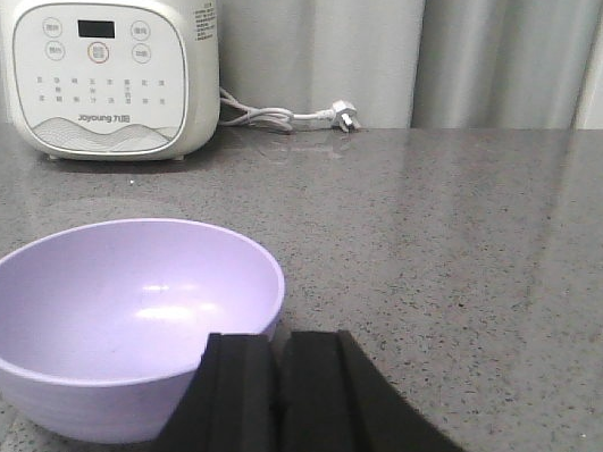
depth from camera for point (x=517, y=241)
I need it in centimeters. The camera is 44.3 centimeters from point (x=517, y=241).
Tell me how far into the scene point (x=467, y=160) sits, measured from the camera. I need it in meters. It's 0.623 meters away.
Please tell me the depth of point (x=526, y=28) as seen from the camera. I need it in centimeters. Roughly 75.1 centimeters.
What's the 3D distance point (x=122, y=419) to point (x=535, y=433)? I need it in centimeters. Looks like 18.0 centimeters.
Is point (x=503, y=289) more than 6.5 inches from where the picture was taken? Yes
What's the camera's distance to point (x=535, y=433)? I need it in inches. It's about 10.2 inches away.
